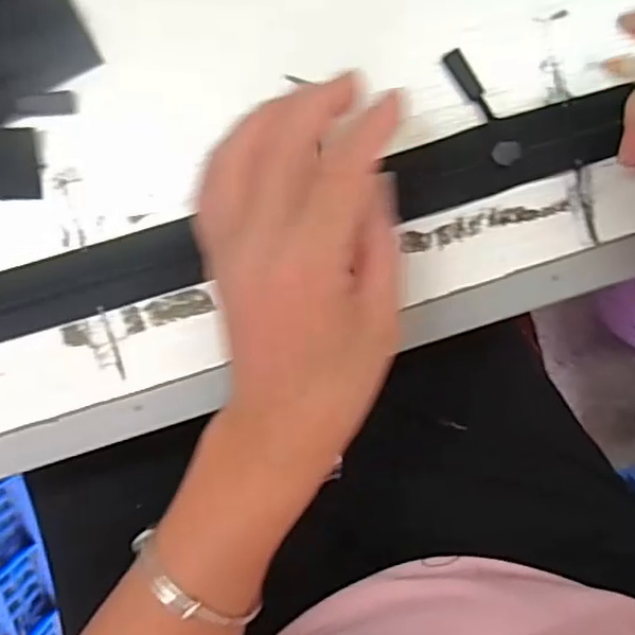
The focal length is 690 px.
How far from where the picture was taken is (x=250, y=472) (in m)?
0.282

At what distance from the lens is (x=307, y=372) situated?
0.256m

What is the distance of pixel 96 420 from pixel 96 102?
147 millimetres

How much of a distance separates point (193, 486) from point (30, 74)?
0.193 m

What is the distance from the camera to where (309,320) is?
0.252 m

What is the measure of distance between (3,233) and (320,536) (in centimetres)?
24.7

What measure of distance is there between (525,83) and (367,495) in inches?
10.10

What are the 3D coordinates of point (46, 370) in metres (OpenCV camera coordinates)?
(-0.123, 0.025, 0.328)

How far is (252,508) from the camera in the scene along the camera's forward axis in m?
0.284

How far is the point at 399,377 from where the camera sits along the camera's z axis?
0.431 m

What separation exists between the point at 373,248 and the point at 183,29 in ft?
0.445

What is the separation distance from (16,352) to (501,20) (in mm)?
268

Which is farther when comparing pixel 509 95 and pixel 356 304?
pixel 509 95

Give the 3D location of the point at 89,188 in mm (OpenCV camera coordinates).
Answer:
(-101, -58, 323)

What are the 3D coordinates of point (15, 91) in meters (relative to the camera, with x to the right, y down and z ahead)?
(-0.129, -0.098, 0.314)

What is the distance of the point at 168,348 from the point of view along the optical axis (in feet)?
1.068

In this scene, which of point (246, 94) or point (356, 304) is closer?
point (356, 304)

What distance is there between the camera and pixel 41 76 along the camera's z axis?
1.033 feet

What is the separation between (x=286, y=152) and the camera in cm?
25.9

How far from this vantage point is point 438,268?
1.044ft
